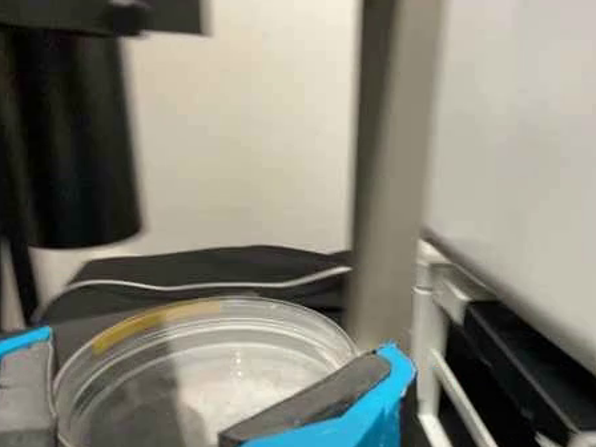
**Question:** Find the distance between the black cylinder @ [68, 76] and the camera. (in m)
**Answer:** 0.192m

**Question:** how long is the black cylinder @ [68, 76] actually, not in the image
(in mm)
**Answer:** 70mm

